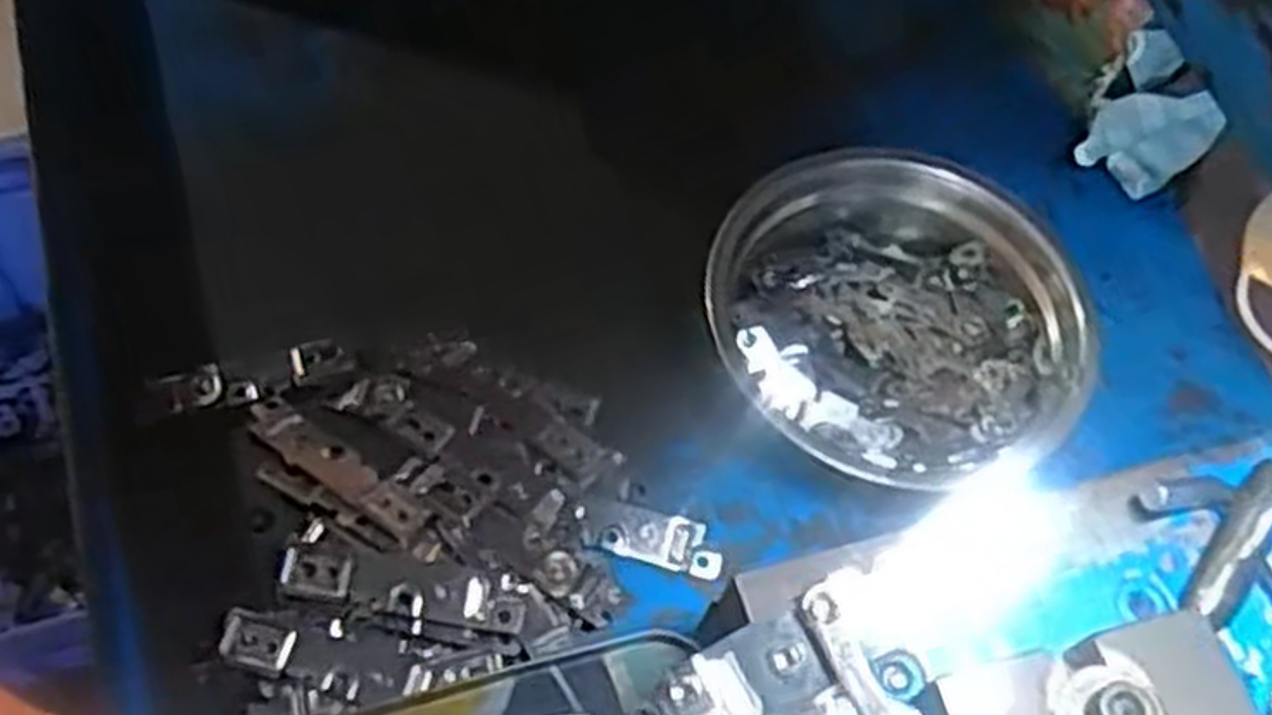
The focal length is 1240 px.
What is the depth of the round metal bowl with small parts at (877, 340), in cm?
50.0
